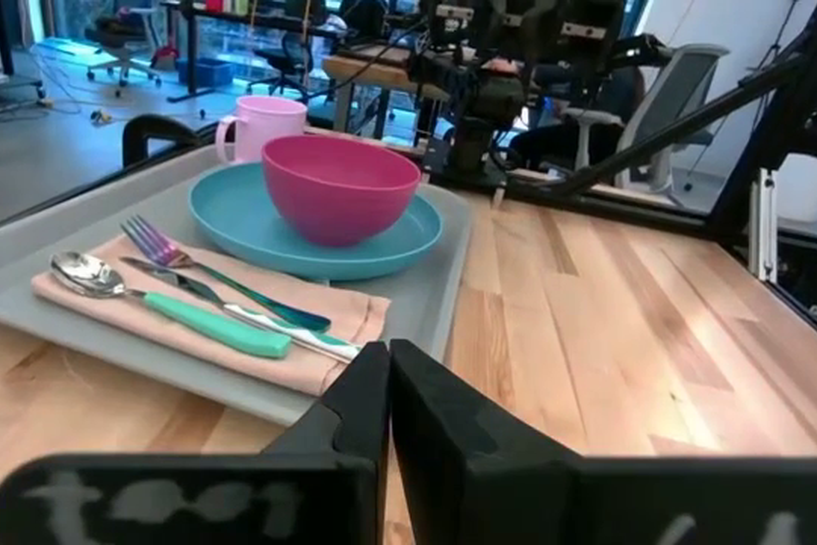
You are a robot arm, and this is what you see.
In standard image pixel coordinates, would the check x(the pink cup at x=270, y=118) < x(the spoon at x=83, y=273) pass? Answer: no
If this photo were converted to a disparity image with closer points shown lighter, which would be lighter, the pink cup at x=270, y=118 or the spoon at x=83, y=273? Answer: the spoon
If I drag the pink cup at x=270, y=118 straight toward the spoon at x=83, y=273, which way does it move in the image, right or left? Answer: left
